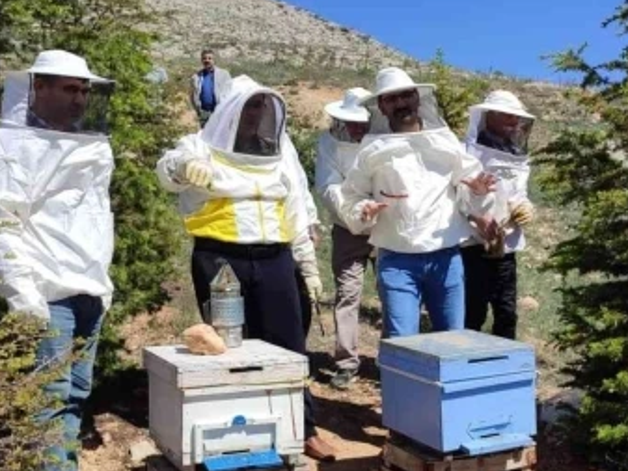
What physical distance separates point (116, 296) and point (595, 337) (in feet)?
9.47

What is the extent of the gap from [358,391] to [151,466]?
101 inches

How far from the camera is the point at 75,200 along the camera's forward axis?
14.5 ft

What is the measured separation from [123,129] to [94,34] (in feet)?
2.20

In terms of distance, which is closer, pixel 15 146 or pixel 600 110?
pixel 15 146

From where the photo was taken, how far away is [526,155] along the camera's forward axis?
232 inches

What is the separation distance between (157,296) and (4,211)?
6.88ft

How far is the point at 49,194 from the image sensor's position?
14.3 feet

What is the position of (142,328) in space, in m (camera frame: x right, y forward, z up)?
(-1.41, 8.07, -0.78)

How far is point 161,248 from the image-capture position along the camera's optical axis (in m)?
6.24

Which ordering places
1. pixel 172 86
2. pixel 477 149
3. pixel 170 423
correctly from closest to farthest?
pixel 170 423, pixel 477 149, pixel 172 86

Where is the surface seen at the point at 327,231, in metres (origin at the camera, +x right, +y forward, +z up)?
(0.21, 14.05, 0.05)

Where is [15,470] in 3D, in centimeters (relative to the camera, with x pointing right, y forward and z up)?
(-92, 306, -73)

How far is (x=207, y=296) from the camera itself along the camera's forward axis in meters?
5.06

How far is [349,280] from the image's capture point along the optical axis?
6868mm

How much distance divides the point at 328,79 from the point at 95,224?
96.2 ft

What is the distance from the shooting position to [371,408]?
6.38 meters

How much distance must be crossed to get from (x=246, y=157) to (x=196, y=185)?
0.32 meters

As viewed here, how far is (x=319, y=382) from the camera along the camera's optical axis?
272 inches

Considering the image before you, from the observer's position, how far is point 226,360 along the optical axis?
4084 mm

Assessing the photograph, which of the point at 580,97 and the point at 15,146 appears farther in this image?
the point at 580,97

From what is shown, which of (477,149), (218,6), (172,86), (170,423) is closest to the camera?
(170,423)

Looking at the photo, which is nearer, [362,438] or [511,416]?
[511,416]
